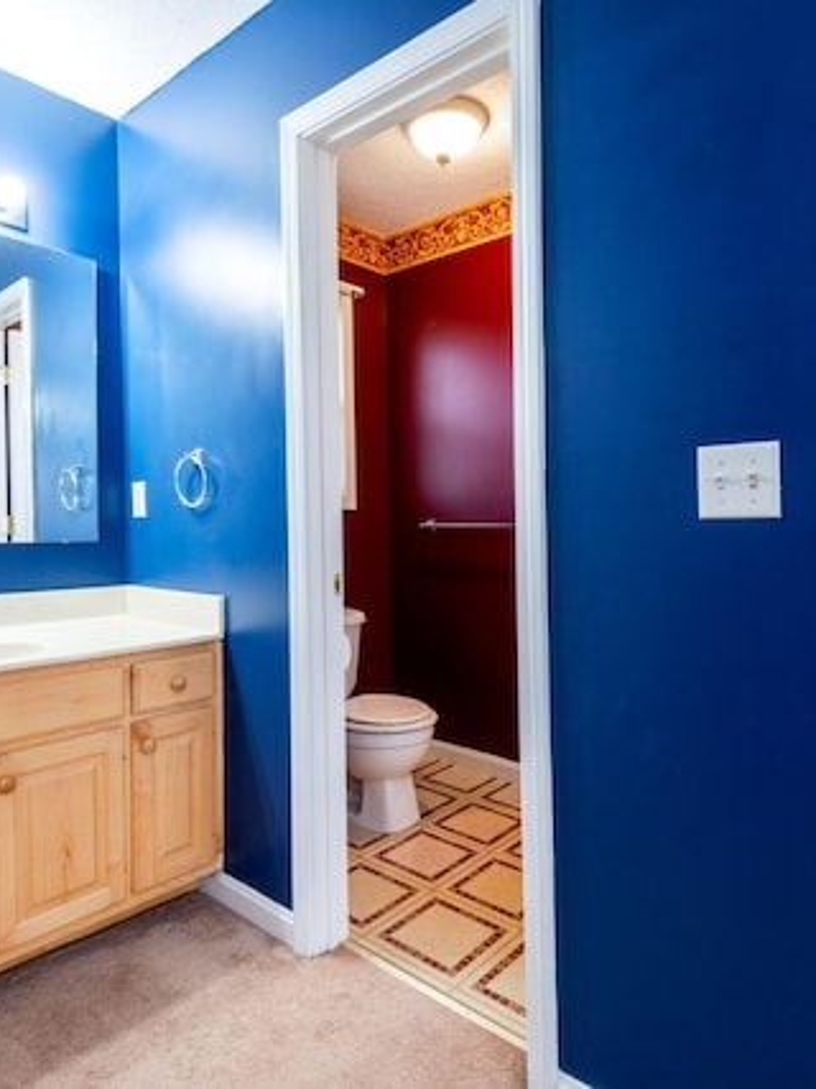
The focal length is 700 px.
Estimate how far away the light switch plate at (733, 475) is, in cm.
109.9
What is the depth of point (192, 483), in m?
2.08
